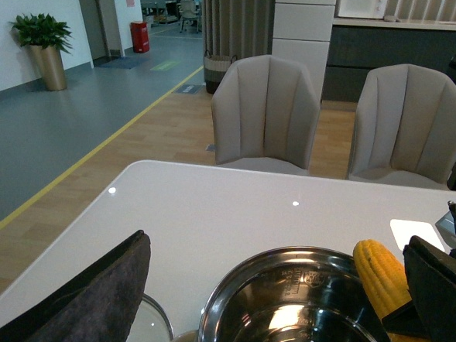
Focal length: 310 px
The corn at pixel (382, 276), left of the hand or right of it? right
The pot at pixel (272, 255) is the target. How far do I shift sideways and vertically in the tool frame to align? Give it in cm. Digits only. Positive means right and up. 2.2, -20.2
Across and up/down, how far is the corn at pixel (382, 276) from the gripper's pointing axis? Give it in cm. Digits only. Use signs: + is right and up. 11.8, -15.4
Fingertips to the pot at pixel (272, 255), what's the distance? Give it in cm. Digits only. 28.7
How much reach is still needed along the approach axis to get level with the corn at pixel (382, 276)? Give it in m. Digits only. 0.125
